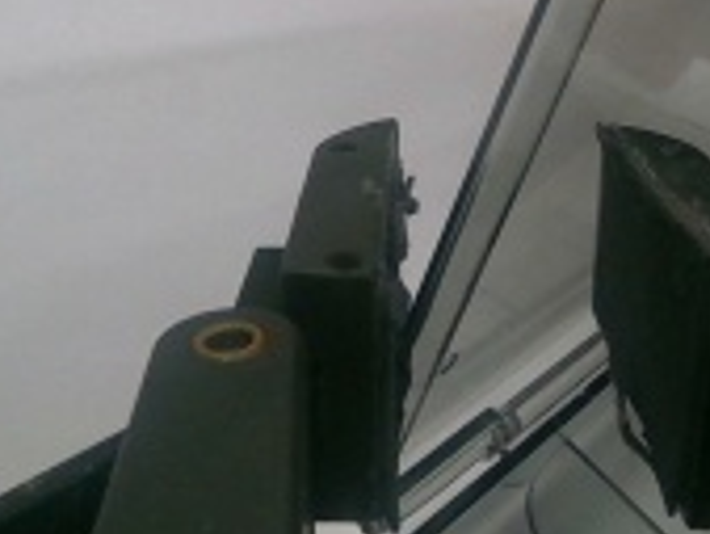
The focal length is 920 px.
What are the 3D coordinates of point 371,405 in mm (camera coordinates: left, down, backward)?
(-2, 12, -82)

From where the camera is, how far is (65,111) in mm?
216

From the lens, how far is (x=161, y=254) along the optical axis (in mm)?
196

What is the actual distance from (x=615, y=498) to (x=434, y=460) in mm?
95

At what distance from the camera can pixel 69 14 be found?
24.2 centimetres

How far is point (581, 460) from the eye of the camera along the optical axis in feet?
0.645

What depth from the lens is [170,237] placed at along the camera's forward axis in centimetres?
20.0

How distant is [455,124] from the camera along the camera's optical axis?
27.7 cm

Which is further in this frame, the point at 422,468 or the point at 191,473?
the point at 422,468

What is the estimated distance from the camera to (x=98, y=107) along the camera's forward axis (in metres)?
0.221

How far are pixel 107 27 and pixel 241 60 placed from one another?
0.037m

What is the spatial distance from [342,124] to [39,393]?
12.1cm

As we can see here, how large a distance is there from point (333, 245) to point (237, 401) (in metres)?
0.021

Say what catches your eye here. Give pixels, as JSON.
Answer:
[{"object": "lid", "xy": [691, 2]}]

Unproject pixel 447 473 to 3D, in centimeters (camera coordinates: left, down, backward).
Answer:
(-1.1, 2.5, -11.3)

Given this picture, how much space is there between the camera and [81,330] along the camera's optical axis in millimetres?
176
